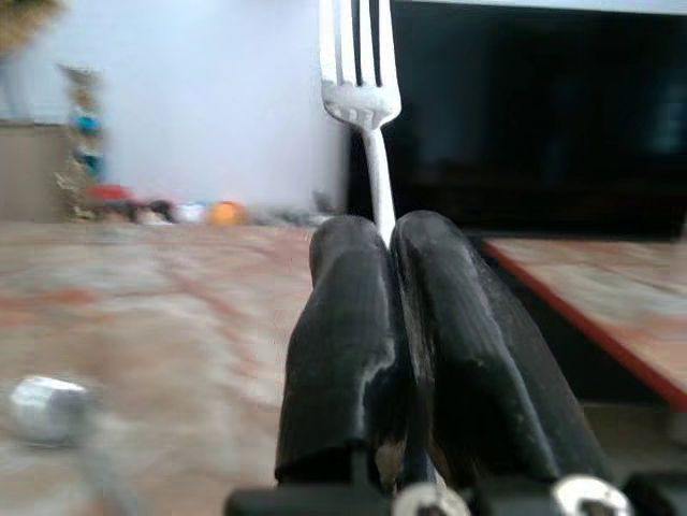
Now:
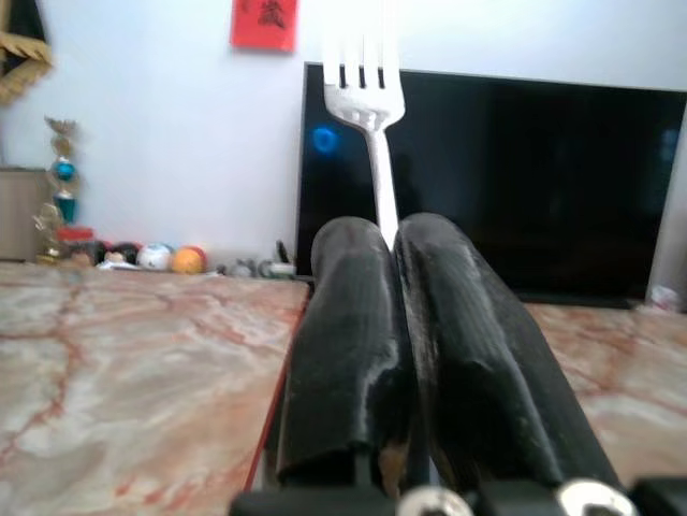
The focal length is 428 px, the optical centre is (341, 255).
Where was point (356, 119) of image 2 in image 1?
moved
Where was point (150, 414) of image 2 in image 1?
hidden
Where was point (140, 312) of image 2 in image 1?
[218, 270]
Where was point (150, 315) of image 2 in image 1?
[231, 273]
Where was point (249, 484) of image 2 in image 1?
hidden
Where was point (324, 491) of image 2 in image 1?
on the gripper
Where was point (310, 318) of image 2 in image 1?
on the gripper
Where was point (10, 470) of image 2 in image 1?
[192, 443]
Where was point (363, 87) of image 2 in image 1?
moved
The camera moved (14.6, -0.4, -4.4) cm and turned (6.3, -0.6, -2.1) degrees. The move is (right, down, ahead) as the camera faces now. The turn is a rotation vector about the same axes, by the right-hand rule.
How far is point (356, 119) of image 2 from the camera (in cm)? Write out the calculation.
Same point in image 1: it moved, so can't triangulate
Depth ≈ 12.4 cm
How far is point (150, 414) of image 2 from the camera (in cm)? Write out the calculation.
Same point in image 1: hidden, so can't triangulate
Depth ≈ 41.4 cm
